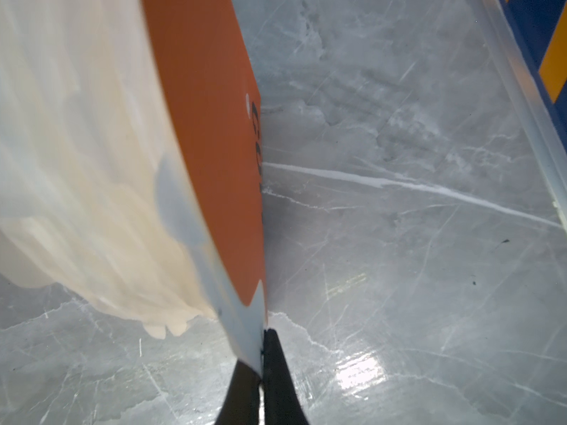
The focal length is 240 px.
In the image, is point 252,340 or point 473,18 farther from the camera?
point 473,18

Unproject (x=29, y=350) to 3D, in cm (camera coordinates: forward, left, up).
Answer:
(15.7, 17.9, -9.1)

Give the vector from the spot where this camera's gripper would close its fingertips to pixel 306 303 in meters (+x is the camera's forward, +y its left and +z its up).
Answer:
(0.063, -0.023, -0.008)

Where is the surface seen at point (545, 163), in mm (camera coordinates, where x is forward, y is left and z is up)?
(159, -160, 29)

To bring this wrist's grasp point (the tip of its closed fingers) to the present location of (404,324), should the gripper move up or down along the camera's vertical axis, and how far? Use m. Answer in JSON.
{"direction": "down", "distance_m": 0.019}

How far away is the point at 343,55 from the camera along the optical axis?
6.03 inches

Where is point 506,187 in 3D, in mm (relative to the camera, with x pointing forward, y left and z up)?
(158, -137, 15)

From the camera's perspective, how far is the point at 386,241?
0.519ft

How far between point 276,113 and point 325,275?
0.103 meters

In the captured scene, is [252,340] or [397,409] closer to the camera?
[252,340]

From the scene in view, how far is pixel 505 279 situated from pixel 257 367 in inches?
6.65

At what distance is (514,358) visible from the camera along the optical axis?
162 millimetres

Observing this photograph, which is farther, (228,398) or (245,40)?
(245,40)

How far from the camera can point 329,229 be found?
0.157 metres

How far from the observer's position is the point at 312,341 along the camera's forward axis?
0.524ft

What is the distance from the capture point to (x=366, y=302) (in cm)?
15.9

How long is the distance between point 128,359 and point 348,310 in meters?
0.152

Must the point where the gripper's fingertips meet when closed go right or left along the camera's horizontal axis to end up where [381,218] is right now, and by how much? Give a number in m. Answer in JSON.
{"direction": "right", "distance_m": 0.070}

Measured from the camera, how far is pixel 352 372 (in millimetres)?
161

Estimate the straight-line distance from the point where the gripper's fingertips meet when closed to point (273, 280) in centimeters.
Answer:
6.3

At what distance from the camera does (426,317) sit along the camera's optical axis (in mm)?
161

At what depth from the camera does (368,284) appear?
0.159m

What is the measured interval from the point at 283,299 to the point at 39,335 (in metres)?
0.173

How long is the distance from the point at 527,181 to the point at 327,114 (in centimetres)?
12.8

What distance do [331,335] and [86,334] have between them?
167 millimetres
